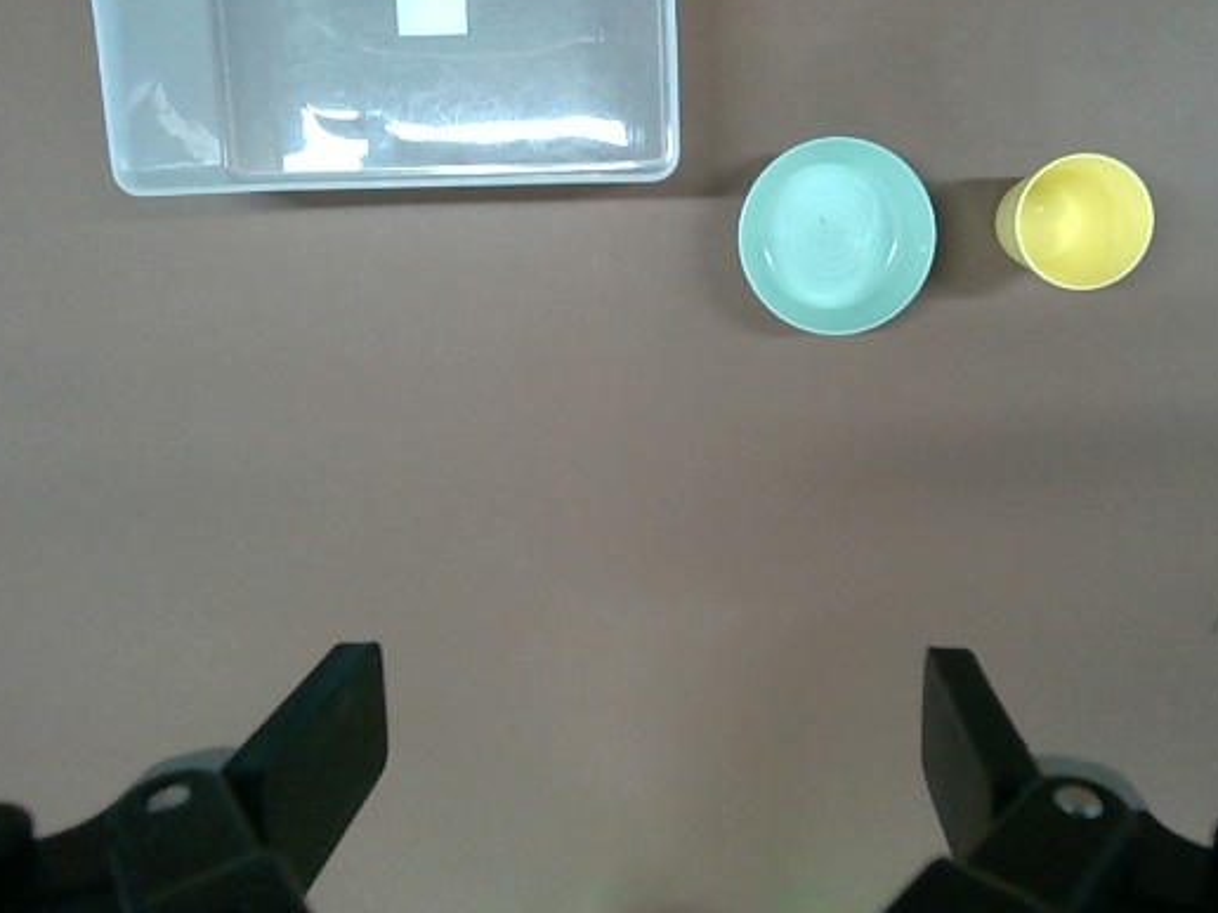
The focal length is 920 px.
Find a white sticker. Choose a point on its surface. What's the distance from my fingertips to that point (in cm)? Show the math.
Where the fingertips would meet: pixel (653, 702), depth ~ 16.4 cm
White sticker: pixel (433, 3), depth ~ 58.6 cm
Forward = object depth - fingertip depth = 58.6 - 16.4 = 42.2 cm
Right of the fingertips ~ -16.8 cm
Down from the fingertips ~ -29.0 cm
Straight-line distance = sqrt(forward**2 + right**2 + down**2) = sqrt(42.2**2 + (-16.8)**2 + (-29.0)**2) = 53.9 cm
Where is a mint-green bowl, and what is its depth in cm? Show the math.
Pixel: (836, 218)
Edge pixels: (740, 235), (935, 235)
Apparent span = 935 - 740 = 195 px
True span ~ 12.2 cm
Depth = focal length * true span / apparent span = 920 * 12.2 / 195 = 57.6 cm
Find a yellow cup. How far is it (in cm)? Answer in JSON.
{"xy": [1072, 222], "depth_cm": 57.1}
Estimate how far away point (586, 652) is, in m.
0.651
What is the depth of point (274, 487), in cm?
63.9
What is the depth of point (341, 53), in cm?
59.2
